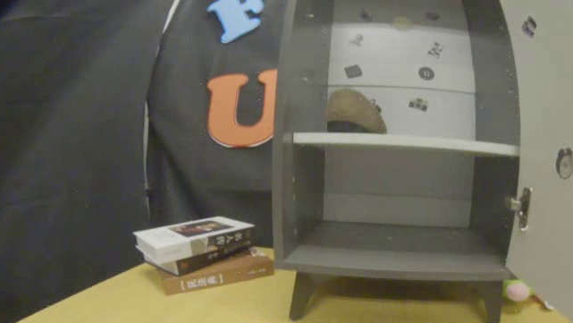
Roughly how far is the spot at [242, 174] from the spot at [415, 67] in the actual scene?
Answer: Approx. 60.6 centimeters.
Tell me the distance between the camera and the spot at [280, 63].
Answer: Approx. 44.0 centimeters.
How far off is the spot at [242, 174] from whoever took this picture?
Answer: Approx. 92.1 centimeters.
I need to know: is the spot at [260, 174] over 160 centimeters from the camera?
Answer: No.
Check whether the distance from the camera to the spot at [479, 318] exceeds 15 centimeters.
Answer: Yes.
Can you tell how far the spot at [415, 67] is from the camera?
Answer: Approx. 62.4 centimeters.
